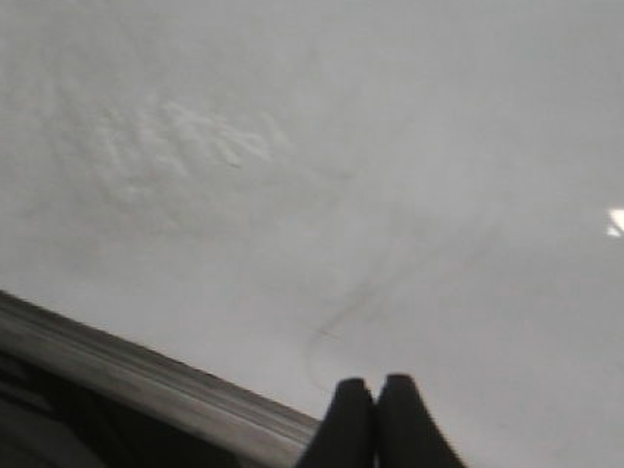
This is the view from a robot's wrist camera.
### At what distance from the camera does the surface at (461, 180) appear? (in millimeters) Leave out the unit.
195

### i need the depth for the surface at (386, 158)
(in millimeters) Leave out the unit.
204

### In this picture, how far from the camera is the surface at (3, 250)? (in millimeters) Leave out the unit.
278

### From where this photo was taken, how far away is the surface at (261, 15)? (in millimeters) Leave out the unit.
218

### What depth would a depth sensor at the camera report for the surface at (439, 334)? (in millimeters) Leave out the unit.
203

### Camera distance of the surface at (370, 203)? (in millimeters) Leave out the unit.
208

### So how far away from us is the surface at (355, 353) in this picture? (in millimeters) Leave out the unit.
216

